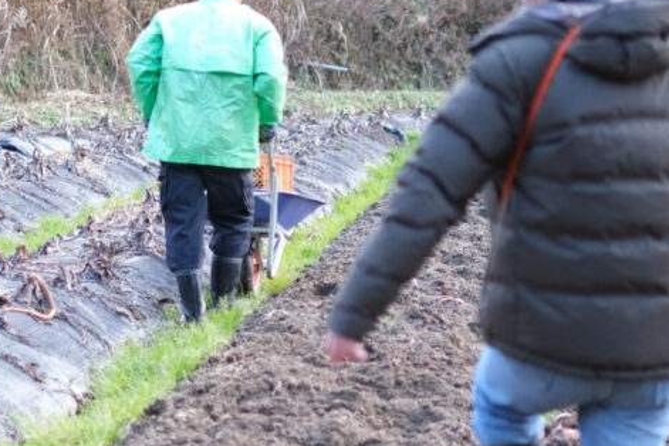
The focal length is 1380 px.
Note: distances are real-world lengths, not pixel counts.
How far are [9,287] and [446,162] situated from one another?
4367mm

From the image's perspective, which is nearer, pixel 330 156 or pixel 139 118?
pixel 330 156

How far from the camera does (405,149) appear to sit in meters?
14.4

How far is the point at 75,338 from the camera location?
6453 millimetres

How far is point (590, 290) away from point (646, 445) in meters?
0.41

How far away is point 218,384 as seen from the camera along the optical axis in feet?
18.7

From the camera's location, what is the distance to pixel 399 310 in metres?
6.91

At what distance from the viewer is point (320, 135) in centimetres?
1383

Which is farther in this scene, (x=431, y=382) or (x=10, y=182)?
(x=10, y=182)

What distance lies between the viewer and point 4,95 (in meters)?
16.0

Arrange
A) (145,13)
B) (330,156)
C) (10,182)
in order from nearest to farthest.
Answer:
(10,182), (330,156), (145,13)

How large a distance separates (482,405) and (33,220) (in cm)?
674

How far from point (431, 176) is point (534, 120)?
252mm

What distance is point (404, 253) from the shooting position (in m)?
2.99

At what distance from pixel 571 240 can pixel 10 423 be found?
3.13 m

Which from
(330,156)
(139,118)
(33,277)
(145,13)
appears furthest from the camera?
(145,13)

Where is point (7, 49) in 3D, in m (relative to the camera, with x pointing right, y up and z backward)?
(-3.75, 1.99, -16.14)

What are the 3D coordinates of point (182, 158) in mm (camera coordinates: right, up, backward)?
(-760, 322, -6972)

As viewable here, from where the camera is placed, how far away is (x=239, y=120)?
23.0 feet

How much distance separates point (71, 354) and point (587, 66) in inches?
154

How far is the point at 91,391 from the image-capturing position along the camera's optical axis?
6078 mm

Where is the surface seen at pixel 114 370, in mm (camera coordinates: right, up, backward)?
(-1008, -675, -6345)

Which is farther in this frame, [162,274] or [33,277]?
[162,274]
